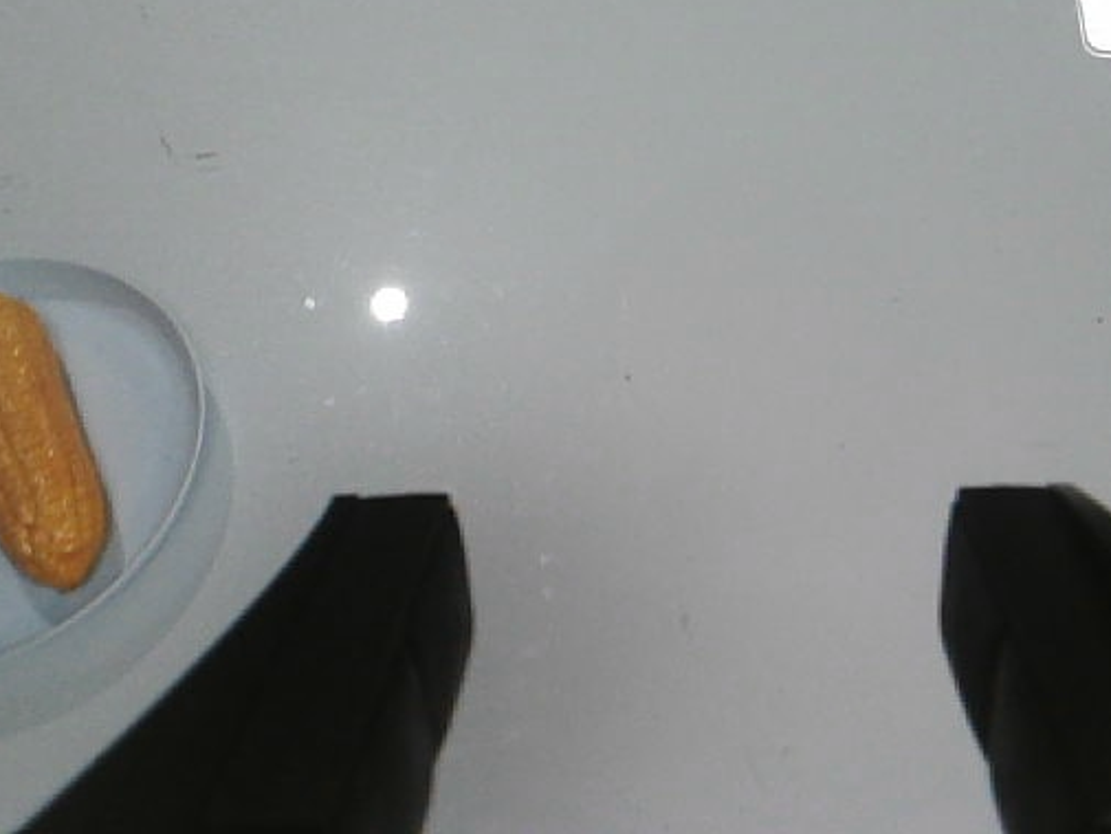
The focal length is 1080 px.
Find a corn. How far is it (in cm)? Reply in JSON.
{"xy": [42, 494], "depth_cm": 41.7}
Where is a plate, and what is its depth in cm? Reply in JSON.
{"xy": [130, 366], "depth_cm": 48.3}
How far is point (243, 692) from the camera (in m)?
0.083
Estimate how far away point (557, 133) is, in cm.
56.4
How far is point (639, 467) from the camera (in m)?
0.471
